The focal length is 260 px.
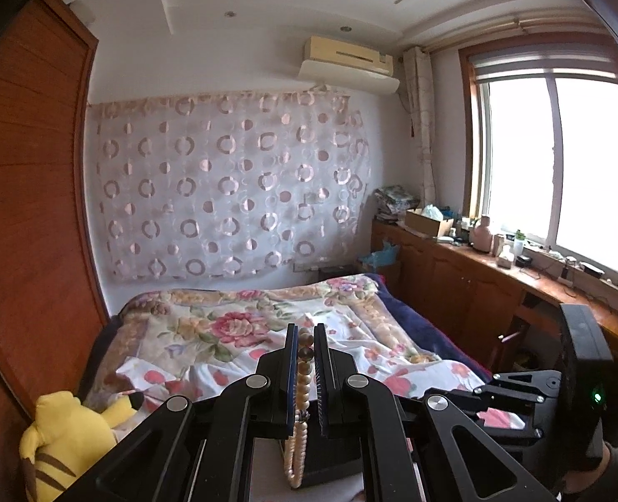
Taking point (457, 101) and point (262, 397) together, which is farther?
point (457, 101)

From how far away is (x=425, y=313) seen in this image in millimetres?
1737

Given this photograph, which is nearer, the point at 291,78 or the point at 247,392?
the point at 247,392

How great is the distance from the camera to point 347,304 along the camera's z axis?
4.226 ft

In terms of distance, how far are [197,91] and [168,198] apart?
0.866m

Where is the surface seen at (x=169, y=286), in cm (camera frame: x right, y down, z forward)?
(-116.4, 27.9, 190.2)

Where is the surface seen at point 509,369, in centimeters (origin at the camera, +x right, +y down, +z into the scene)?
(110.0, 62.0, 96.8)

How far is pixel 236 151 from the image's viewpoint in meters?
1.798

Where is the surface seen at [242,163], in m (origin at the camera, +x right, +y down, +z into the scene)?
(-0.506, -0.673, 1.841)

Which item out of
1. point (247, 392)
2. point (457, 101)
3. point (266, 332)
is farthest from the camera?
point (457, 101)

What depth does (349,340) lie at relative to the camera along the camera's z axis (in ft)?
3.316

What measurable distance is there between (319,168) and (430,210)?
935 millimetres

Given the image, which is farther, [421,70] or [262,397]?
[421,70]

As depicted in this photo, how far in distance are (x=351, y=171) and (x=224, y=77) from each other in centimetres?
132.8

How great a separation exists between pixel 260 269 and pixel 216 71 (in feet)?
5.598

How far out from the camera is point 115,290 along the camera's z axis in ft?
5.657

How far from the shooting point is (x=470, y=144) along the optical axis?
160.0 centimetres

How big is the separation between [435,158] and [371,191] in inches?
26.77

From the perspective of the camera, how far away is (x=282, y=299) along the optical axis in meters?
1.330

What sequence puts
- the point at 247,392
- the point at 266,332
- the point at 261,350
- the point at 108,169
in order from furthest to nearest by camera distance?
the point at 108,169 > the point at 266,332 > the point at 261,350 > the point at 247,392

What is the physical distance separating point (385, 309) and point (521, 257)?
100.2 cm

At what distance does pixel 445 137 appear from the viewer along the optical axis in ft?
6.021

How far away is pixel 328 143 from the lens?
199.6 cm
